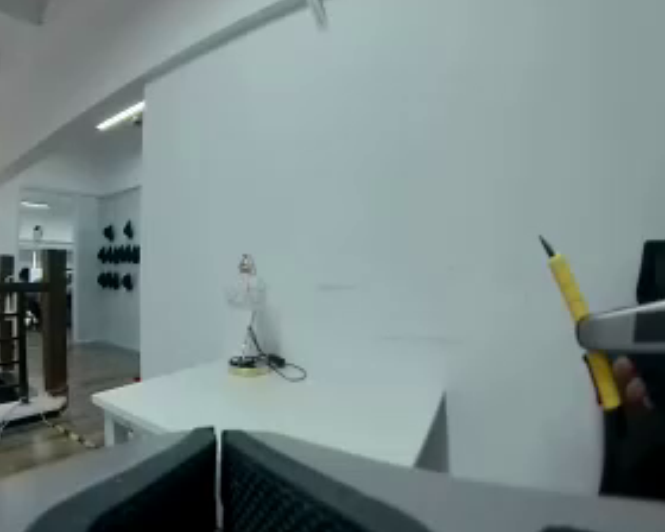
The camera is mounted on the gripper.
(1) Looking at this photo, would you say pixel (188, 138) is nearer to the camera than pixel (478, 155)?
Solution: no
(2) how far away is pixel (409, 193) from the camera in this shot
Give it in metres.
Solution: 1.142
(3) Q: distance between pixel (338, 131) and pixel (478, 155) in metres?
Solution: 0.461
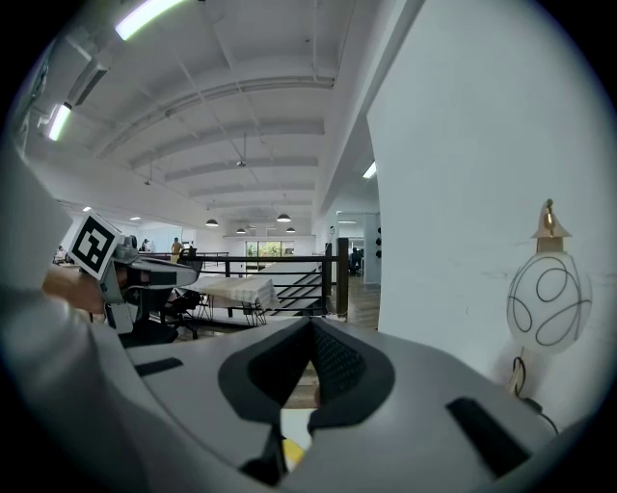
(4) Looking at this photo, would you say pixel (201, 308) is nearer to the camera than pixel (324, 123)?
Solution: yes
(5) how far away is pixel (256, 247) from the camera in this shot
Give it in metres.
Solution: 5.751
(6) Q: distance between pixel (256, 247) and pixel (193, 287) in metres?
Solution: 4.571
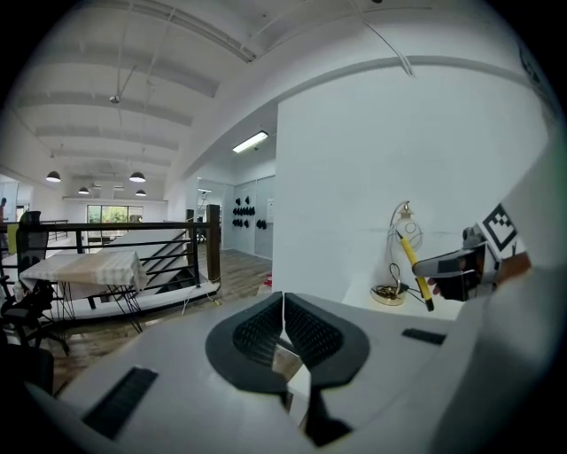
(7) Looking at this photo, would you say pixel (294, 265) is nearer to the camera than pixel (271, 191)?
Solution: yes
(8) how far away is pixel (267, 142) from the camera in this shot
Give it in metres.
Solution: 3.668
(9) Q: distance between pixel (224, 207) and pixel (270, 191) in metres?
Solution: 1.946
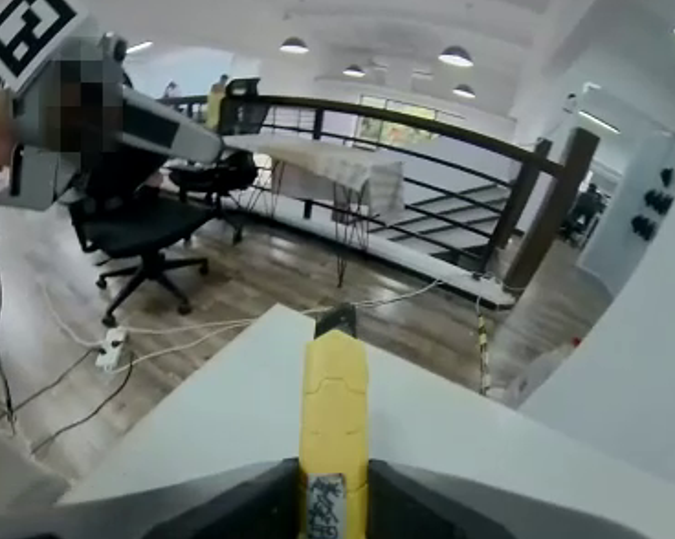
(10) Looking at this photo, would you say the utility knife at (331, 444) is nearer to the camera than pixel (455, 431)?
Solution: yes
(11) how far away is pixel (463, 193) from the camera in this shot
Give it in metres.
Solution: 1.950
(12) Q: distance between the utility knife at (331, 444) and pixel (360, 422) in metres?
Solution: 0.015
